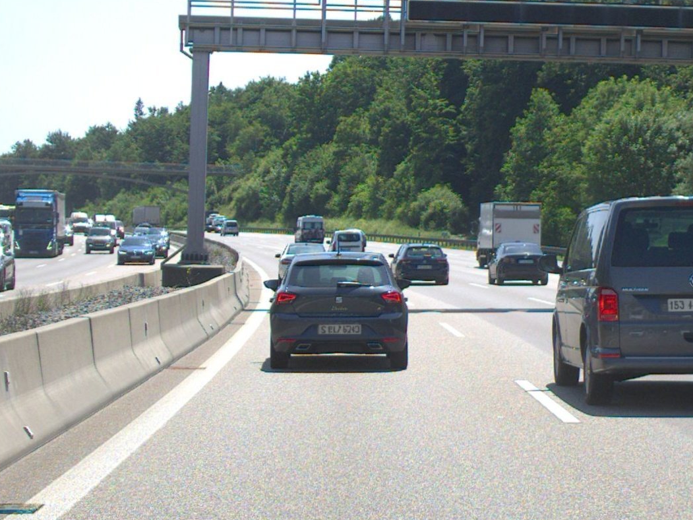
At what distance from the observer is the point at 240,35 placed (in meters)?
54.5

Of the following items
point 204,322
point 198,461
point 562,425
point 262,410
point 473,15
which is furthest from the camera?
point 473,15

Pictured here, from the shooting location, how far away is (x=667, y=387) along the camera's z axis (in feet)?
66.9

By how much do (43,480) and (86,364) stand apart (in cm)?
519

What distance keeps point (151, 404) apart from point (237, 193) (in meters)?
32.7

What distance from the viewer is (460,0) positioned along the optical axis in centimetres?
5368

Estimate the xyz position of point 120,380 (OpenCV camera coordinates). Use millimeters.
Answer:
(-2156, 1141, 21585)

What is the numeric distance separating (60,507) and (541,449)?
15.9 ft

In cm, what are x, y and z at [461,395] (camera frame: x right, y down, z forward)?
(116, 135, 2270)

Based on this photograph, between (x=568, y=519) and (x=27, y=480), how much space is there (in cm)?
400

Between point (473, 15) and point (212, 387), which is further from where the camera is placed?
point (473, 15)

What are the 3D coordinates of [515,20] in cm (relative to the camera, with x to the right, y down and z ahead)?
(404, -568, 5409)

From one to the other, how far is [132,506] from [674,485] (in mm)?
3540

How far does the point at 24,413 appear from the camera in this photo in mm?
16452

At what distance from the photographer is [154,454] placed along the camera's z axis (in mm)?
16357

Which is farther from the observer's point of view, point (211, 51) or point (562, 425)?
point (211, 51)

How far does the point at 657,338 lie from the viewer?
1934 centimetres

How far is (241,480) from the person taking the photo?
14.7 m

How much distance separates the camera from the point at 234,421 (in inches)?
768

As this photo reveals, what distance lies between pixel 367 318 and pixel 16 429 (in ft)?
34.0

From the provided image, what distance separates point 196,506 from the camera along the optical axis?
1331 cm

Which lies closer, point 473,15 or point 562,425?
point 562,425

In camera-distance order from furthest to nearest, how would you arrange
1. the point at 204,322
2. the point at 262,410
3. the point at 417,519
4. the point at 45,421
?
the point at 204,322 > the point at 262,410 > the point at 45,421 > the point at 417,519
